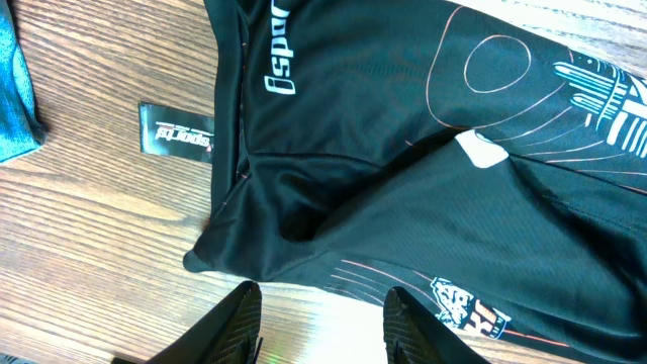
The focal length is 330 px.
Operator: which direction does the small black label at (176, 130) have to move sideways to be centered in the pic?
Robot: right
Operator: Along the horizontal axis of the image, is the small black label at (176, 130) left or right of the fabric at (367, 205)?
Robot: left
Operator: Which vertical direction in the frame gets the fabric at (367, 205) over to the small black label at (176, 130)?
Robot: up
